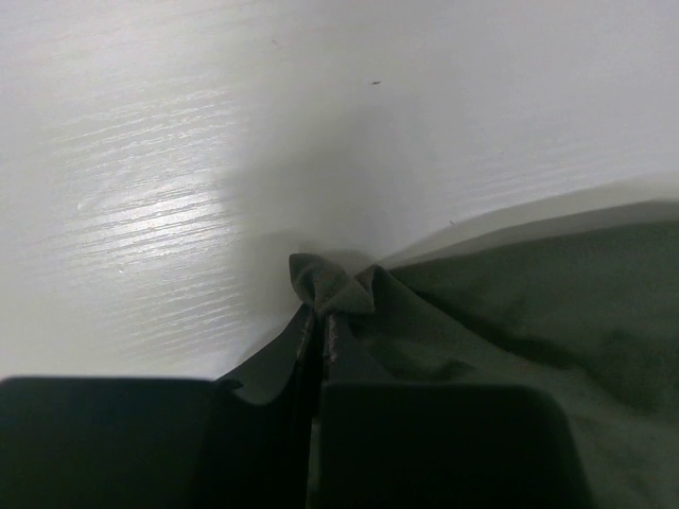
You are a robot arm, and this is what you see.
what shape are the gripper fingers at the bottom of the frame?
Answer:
They're wide, blocky shapes with rounded outer corners, tapering to narrow tips that meet in the middle.
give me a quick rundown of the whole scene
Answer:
A dark two-finger gripper comes in from the bottom and pinches a piece of dark greenish fabric, which spreads out to the right. Underneath is a pale surface with faint grain lines, a bright glare patch on the left and a few small dark specks.
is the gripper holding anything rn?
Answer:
Yes, it's pinching a bunched-up bit of dark greenish fabric between its fingertips.
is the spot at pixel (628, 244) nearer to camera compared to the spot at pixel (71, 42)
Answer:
No
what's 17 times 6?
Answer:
102
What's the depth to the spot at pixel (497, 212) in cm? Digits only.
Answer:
14.9
